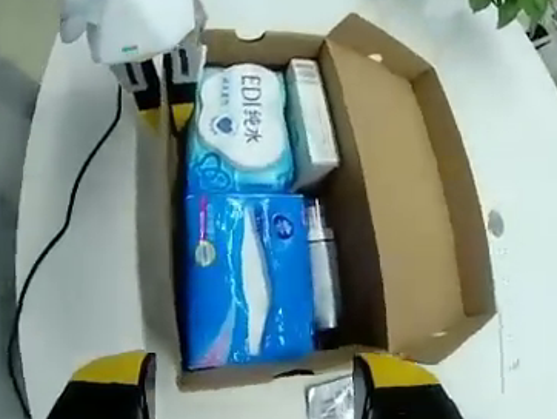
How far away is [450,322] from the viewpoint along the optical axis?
0.28m

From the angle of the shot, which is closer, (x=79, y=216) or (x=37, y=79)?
(x=79, y=216)

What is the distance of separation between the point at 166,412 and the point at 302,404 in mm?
125

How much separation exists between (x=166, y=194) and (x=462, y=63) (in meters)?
0.56

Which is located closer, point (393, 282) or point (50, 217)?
point (393, 282)

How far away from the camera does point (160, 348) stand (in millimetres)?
252

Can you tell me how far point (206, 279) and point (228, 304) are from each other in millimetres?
24

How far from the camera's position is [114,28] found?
0.491 ft

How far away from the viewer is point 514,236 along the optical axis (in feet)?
1.31

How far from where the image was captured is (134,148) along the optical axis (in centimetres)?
29.8

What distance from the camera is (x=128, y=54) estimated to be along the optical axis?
0.539 feet

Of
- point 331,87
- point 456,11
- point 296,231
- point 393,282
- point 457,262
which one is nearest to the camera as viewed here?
point 393,282

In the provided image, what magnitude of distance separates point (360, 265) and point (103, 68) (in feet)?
1.14

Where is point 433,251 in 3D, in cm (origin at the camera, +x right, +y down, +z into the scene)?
(14.8, 4.0, 28.4)

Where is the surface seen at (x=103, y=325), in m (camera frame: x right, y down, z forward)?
(-0.153, 0.104, 0.245)

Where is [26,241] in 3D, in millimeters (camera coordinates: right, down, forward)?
(-243, 31, 245)

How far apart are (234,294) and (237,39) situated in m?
0.22

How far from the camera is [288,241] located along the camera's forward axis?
0.25 m

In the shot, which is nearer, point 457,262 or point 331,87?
point 331,87

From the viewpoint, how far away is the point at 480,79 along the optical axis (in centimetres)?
49.4

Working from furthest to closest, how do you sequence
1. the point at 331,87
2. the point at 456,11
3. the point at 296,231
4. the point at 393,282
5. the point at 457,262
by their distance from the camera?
the point at 456,11 > the point at 457,262 > the point at 331,87 > the point at 296,231 > the point at 393,282

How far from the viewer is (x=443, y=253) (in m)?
0.30

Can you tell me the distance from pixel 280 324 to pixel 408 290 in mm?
106
